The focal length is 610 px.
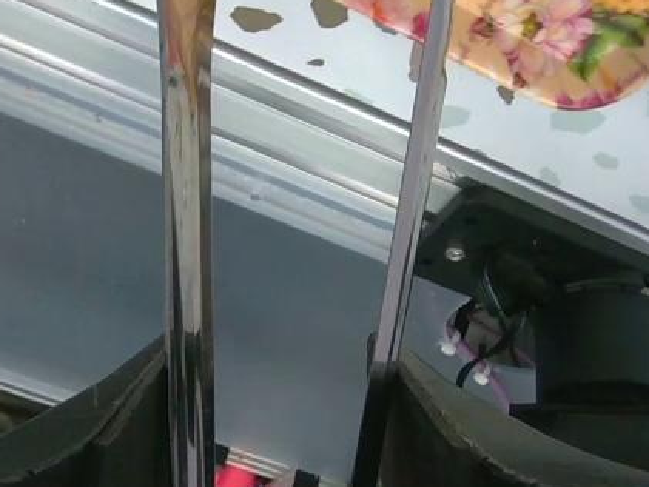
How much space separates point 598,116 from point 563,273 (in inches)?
3.44

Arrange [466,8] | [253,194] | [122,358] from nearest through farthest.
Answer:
[466,8] → [253,194] → [122,358]

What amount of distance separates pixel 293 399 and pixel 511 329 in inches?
9.66

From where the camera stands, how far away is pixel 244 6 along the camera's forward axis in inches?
9.15

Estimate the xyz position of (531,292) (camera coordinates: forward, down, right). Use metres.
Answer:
(0.317, 0.025, 0.105)

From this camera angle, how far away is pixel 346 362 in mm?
446

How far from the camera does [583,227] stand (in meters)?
0.293

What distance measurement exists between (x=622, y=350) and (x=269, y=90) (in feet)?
0.634

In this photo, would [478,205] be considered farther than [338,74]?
Yes

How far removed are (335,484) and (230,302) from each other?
1.292ft

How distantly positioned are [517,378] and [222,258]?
0.693 feet

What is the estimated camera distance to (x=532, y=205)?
0.287 meters

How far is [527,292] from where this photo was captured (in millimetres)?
318

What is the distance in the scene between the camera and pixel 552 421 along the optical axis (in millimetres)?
247

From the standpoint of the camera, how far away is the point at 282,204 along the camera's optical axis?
0.316 metres

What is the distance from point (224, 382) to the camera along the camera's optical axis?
0.519 m

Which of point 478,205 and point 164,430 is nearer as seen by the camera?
point 164,430

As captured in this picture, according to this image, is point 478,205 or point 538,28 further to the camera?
point 478,205

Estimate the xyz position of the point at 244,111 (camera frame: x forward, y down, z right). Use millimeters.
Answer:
(273, -59, -36)

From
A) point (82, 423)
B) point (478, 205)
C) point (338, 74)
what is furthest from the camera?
point (478, 205)

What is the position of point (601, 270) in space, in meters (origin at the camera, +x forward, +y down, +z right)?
(0.299, 0.013, 0.133)

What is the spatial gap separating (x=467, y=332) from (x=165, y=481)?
0.287 meters

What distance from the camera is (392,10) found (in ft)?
0.683
